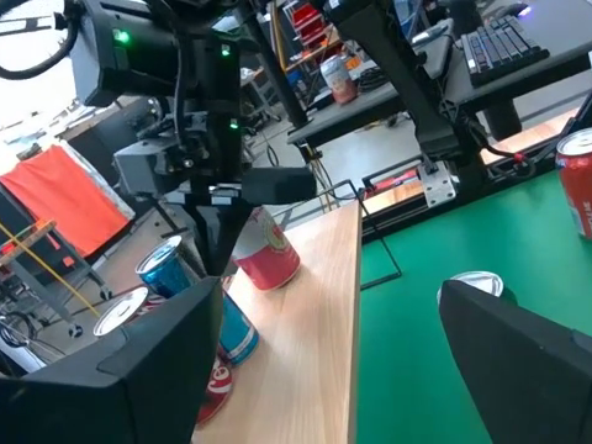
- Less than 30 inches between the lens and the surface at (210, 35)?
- Yes.
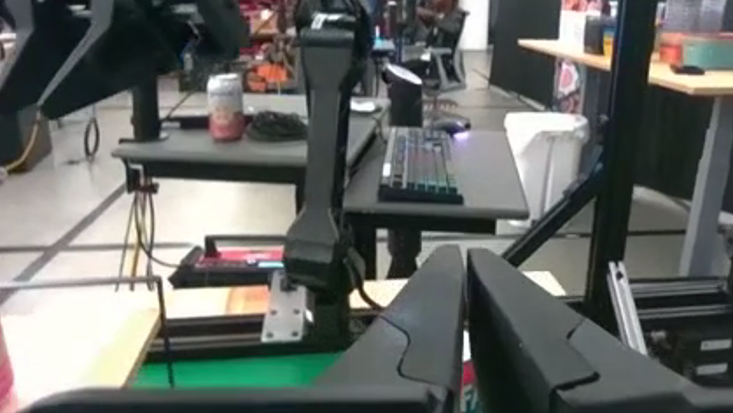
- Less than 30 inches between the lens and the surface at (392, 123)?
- No.
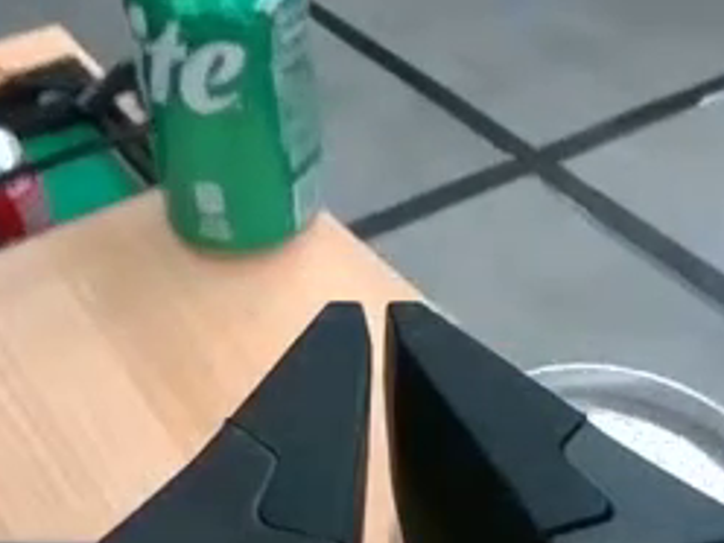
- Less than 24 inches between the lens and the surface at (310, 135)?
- Yes.
